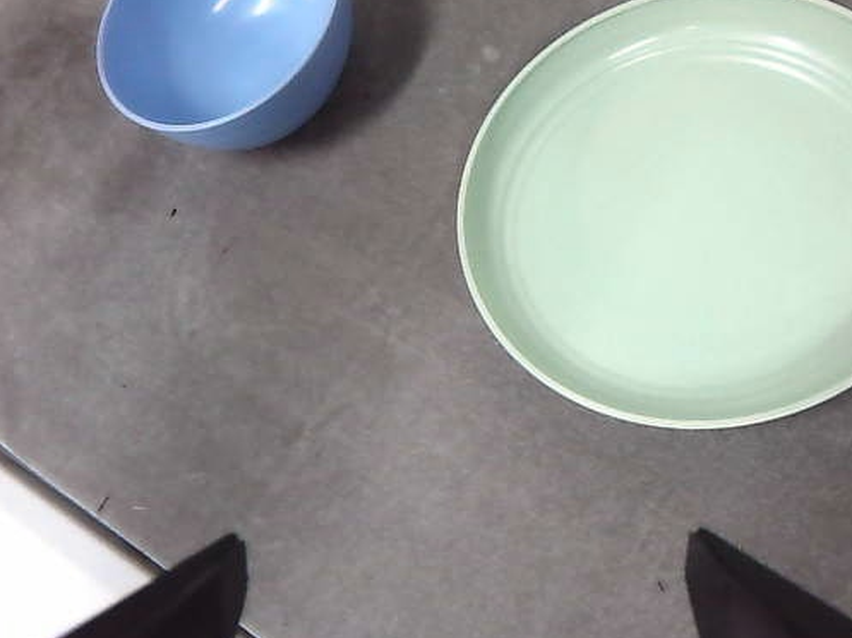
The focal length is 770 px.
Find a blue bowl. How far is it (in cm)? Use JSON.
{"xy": [222, 55], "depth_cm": 43.5}
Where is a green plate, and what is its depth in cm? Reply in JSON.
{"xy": [717, 189], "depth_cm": 34.2}
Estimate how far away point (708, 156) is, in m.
0.348
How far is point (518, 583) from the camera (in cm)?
31.7
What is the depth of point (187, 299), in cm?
40.1
